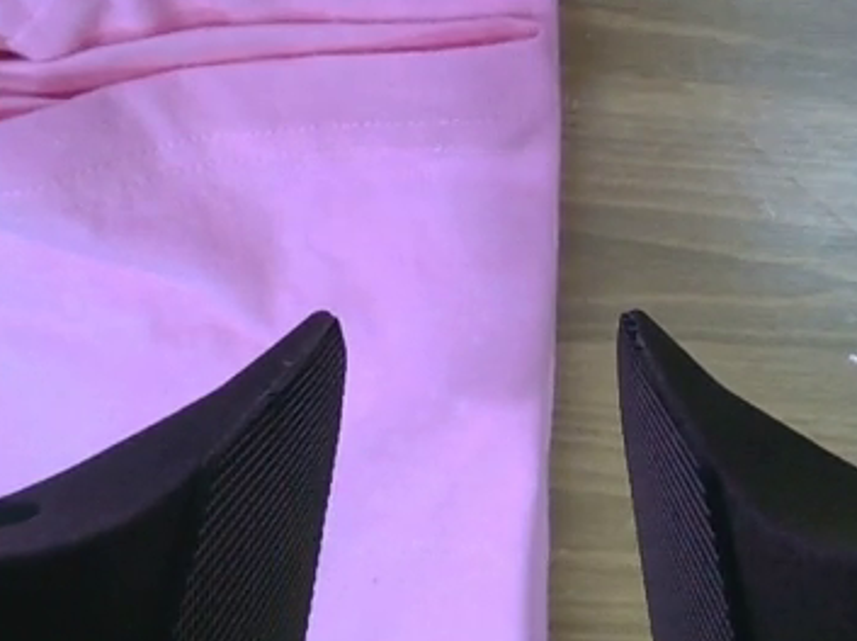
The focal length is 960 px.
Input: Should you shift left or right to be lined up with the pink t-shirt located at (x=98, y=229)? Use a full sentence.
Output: The pink t-shirt located at (x=98, y=229) lies to the gripper's left.
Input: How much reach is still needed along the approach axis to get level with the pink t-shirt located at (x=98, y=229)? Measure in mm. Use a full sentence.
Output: The fingertips would come level with the pink t-shirt located at (x=98, y=229) after a forward move of 47 mm.
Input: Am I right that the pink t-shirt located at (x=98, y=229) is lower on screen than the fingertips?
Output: No.
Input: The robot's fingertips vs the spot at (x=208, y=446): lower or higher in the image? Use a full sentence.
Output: The robot's fingertips are higher in the image.
